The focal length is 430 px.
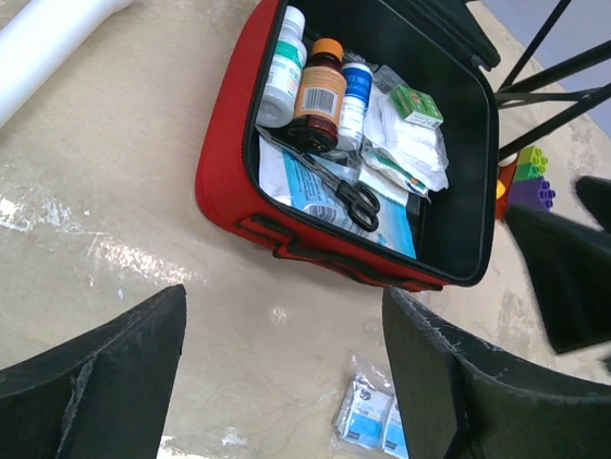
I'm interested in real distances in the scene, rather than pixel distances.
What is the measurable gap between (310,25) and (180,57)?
13.3 centimetres

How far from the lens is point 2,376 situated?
0.077 meters

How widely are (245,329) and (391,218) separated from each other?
0.599 feet

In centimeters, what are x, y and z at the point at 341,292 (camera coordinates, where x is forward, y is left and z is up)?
(39.1, -3.3, -5.8)

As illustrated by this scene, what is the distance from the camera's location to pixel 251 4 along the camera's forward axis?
38.6 cm

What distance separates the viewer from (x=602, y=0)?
1.993ft

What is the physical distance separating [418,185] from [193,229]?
0.230 meters

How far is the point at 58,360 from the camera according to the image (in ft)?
0.279

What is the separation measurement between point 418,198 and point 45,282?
34.1 centimetres

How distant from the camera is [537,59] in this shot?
2.335 ft

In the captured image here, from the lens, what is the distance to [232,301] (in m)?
0.331

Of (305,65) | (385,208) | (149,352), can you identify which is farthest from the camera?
(385,208)

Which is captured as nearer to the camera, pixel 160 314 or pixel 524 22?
pixel 160 314

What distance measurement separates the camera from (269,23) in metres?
0.298

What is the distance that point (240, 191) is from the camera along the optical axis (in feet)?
0.895

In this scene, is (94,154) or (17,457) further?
(94,154)

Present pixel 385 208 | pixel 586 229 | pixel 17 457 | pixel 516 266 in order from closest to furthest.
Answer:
pixel 17 457
pixel 586 229
pixel 385 208
pixel 516 266

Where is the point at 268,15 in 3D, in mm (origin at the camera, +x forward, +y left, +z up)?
(306, 27, 155)

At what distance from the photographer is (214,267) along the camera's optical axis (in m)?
0.326

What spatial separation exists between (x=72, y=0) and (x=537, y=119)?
643mm

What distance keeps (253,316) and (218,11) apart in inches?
10.32

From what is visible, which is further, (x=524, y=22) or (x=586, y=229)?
(x=524, y=22)

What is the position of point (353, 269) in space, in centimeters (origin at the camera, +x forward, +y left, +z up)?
(34.4, -3.9, -3.3)
